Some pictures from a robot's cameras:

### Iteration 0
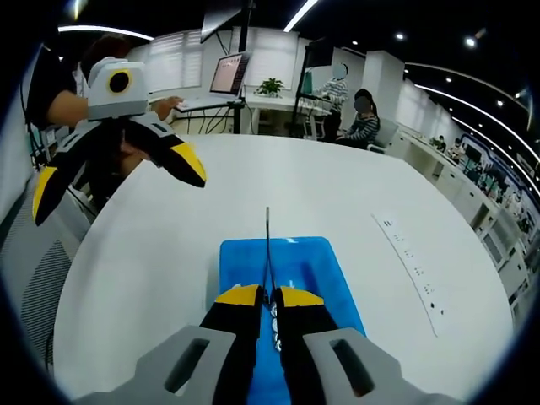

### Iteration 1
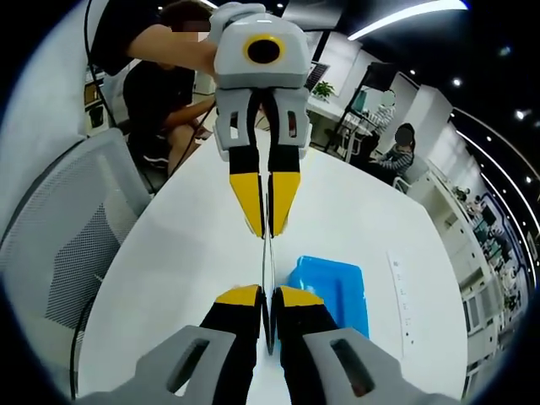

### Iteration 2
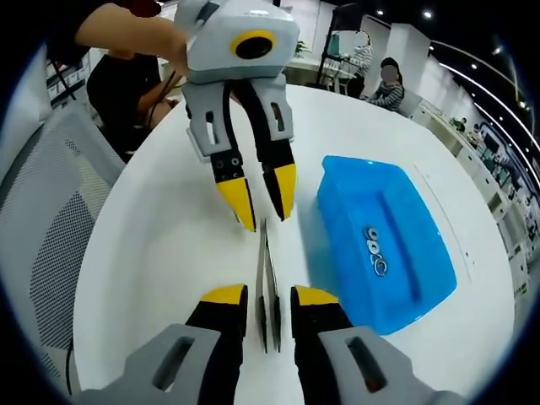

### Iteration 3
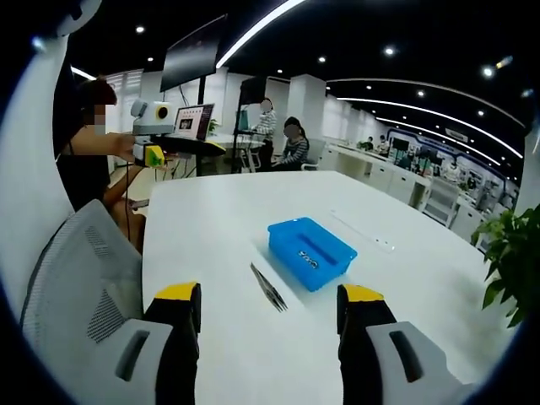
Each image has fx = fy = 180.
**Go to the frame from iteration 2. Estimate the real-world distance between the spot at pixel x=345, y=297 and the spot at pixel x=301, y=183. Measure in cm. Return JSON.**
{"result_cm": 14.0}

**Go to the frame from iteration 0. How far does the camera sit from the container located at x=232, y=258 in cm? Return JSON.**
{"result_cm": 18.5}

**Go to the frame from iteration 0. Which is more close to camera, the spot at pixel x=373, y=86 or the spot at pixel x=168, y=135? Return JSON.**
{"result": "spot at pixel x=168, y=135"}

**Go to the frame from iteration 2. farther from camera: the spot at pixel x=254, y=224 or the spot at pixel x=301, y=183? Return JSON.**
{"result": "spot at pixel x=301, y=183"}

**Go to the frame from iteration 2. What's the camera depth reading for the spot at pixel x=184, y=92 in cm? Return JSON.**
{"result_cm": 10.1}

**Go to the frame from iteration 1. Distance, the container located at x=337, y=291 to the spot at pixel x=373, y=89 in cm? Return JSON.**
{"result_cm": 189.4}

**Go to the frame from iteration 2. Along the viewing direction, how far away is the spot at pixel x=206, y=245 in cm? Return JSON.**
{"result_cm": 15.4}

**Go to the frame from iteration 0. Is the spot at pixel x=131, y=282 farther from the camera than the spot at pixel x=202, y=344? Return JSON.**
{"result": true}

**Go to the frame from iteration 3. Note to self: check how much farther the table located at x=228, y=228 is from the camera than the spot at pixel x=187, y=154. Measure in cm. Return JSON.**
{"result_cm": 14.5}

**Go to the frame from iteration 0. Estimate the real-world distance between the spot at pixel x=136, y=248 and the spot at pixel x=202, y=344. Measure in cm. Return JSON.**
{"result_cm": 23.0}

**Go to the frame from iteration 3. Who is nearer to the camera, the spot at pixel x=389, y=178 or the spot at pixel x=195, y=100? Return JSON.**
{"result": "spot at pixel x=389, y=178"}

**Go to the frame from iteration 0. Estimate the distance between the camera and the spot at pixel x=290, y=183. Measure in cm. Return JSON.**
{"result_cm": 38.6}

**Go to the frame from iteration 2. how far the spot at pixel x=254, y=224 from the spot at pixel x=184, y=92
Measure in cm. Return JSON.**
{"result_cm": 12.0}

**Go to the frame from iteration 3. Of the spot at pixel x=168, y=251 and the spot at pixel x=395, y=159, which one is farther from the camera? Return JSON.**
{"result": "spot at pixel x=395, y=159"}

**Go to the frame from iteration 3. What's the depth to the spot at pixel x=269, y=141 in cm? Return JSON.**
{"result_cm": 251.8}

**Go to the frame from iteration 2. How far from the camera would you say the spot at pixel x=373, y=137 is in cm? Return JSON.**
{"result_cm": 34.9}

